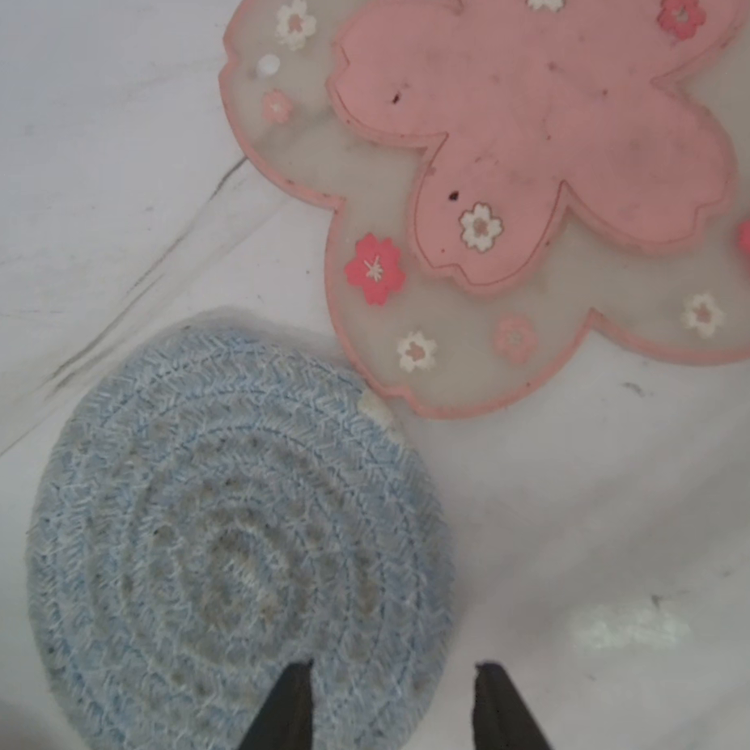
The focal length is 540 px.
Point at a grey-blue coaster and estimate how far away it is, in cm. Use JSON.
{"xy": [239, 536], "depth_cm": 13.1}
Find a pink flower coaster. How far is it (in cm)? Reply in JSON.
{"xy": [557, 138], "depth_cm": 13.0}
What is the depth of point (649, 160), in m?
0.13
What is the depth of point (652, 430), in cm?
12.5
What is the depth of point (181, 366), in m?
0.14
